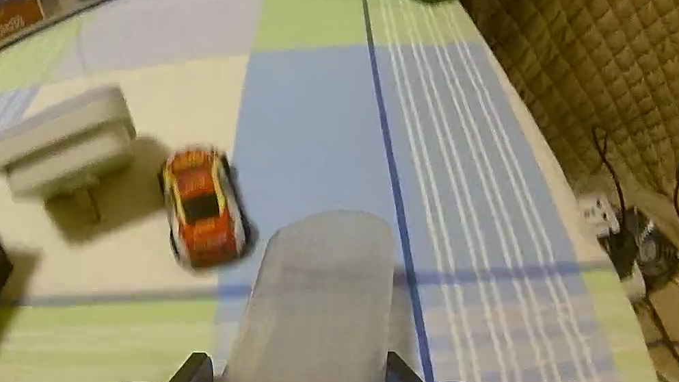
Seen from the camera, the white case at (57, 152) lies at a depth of 7.4 inches.
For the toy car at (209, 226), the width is 1.2 inches.
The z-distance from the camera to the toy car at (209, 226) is 7.7 inches.
